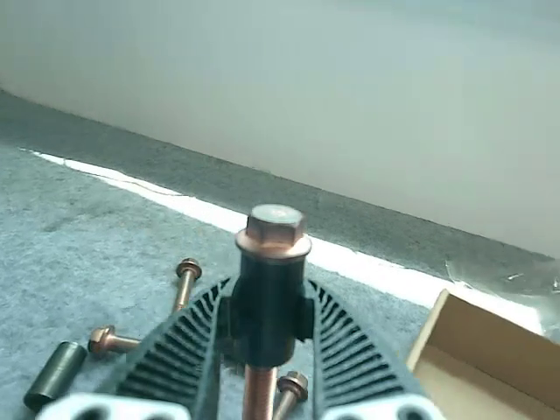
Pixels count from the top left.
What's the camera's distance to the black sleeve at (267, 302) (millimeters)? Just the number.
108
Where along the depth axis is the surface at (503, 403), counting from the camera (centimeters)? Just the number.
25.9
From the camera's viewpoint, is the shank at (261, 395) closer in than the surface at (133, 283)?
yep
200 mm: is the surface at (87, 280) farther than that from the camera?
yep
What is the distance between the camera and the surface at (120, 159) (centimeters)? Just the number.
48.1
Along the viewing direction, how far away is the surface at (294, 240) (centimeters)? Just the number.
10.3
